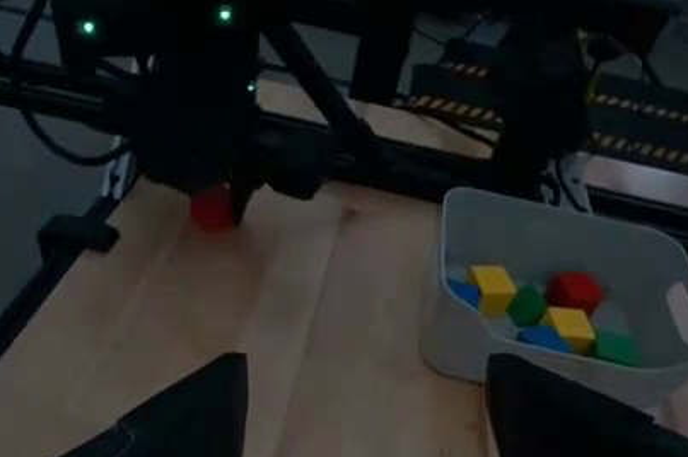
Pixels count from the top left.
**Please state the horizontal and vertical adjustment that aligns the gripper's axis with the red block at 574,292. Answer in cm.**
19.6 right, 11.1 down

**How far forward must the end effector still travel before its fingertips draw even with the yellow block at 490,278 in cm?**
32.1

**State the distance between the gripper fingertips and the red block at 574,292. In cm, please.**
39.3

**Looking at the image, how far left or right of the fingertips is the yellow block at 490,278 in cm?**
12.6 right

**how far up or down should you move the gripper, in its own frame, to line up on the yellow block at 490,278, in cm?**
9.9 down

